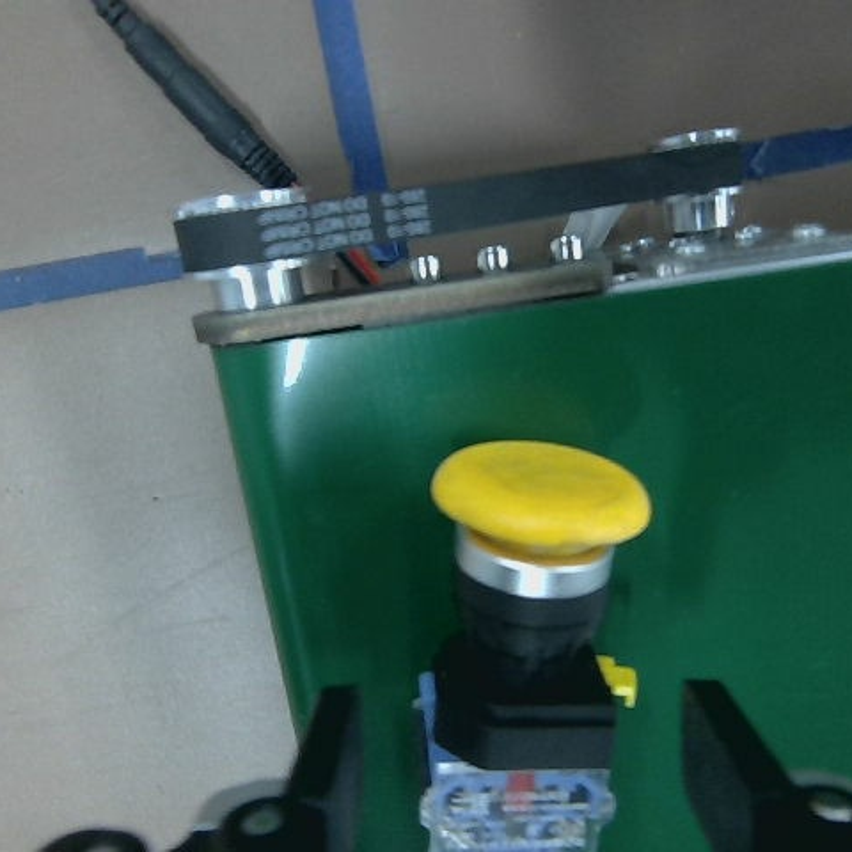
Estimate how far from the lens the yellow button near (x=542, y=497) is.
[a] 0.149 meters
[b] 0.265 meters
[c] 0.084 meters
a

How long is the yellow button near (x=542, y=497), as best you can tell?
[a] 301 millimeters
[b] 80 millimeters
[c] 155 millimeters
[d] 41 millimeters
d

